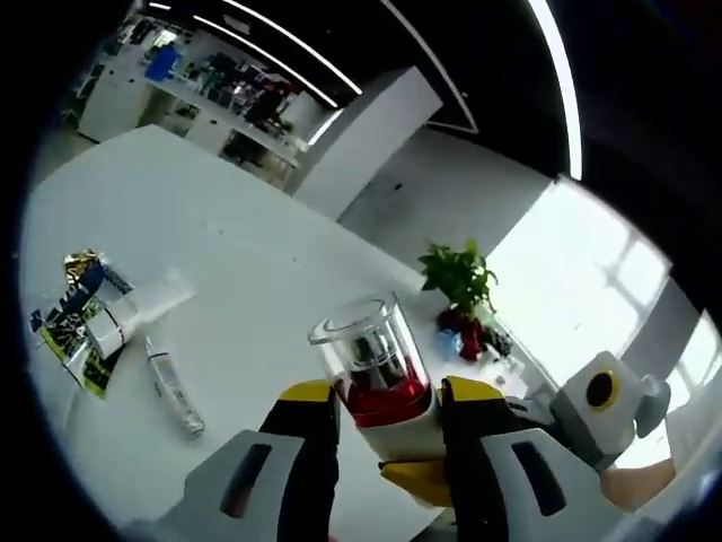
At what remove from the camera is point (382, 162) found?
2.69 m

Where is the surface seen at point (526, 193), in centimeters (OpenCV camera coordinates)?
(158.6, -94.7, 222.1)

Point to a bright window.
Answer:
[587,282]

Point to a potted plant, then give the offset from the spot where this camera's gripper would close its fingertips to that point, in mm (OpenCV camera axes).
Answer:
(460, 282), offset (297, -33, 771)

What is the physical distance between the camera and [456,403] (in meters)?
0.08

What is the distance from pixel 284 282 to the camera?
46.2 cm

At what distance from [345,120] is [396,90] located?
0.68 metres

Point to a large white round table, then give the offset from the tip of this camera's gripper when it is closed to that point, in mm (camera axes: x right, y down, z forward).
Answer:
[226, 271], offset (-270, -62, 222)

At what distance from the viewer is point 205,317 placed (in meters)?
0.25

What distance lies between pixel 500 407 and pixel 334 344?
0.209 feet

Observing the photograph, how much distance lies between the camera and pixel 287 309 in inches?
15.82

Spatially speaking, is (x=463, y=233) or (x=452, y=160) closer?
(x=463, y=233)

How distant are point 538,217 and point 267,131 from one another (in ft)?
12.35

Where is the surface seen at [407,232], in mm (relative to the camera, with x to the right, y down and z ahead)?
(290, -579, 2958)

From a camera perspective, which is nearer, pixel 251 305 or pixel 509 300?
pixel 251 305

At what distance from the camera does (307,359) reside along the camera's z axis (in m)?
0.34

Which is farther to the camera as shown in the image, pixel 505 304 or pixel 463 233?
pixel 463 233

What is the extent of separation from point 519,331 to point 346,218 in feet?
9.39

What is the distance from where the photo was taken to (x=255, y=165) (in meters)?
2.57

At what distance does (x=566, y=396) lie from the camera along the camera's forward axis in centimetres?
12.1
